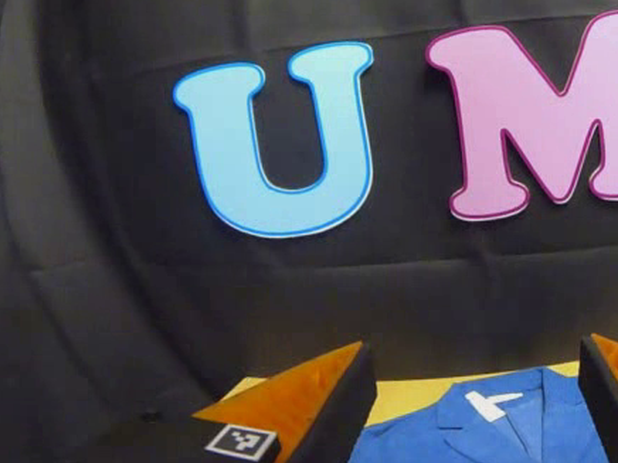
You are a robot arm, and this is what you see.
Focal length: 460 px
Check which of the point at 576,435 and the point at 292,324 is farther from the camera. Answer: Between the point at 576,435 and the point at 292,324, the greater distance from the camera belongs to the point at 292,324.
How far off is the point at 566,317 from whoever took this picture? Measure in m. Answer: The point at 566,317 sits 0.634m from the camera.
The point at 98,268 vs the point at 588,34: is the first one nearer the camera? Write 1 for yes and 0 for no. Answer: 0
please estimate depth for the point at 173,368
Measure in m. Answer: Seen from the camera, the point at 173,368 lies at a depth of 0.977m.
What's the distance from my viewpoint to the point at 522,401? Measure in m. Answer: The z-distance from the camera to the point at 522,401 is 0.552m.
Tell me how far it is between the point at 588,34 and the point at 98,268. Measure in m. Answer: From the point at 588,34 to the point at 98,268 it is 1.022m.
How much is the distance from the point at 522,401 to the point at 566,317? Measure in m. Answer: Going straight from the point at 522,401 to the point at 566,317 covers 0.187m.
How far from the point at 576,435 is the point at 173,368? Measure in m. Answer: From the point at 173,368 to the point at 576,435 it is 0.826m.
